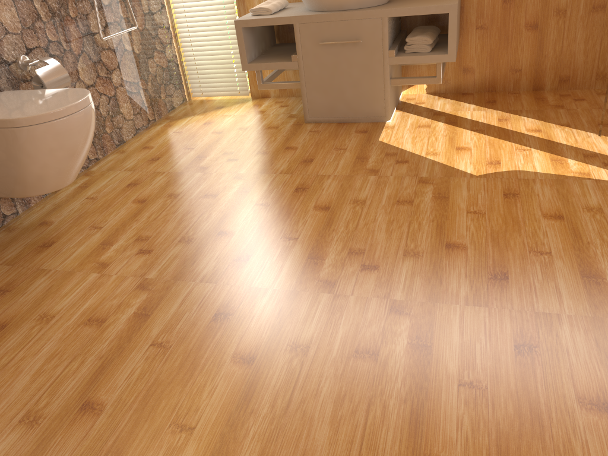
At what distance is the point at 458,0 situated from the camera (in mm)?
2517

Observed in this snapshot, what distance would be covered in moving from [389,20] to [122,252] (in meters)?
1.72

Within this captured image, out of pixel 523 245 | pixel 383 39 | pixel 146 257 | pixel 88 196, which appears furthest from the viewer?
pixel 383 39

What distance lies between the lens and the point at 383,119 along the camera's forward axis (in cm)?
283

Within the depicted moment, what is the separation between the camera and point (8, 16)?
219cm

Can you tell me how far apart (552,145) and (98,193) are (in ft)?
6.79

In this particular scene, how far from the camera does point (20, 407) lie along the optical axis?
1.33 m

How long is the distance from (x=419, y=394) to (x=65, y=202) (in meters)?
1.86

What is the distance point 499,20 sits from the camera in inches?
113

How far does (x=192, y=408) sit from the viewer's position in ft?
4.15

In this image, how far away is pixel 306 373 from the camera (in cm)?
132

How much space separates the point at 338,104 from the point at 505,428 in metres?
2.07

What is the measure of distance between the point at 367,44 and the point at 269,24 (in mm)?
527

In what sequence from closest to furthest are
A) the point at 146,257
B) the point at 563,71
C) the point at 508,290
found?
the point at 508,290 → the point at 146,257 → the point at 563,71

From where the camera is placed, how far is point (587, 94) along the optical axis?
2865 mm

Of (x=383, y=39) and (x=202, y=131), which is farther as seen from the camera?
(x=202, y=131)

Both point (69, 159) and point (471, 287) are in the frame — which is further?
point (69, 159)

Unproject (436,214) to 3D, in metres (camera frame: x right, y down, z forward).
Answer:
(0.49, -0.05, 1.93)

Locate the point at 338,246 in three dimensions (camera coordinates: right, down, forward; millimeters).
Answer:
(118, 65, 1817)

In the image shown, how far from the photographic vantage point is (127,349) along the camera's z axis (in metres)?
1.48

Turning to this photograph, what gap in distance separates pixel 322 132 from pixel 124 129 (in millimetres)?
1122

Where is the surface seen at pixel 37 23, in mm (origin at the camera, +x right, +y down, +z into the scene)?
(-1185, -909, 2339)

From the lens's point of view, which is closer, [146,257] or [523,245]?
[523,245]
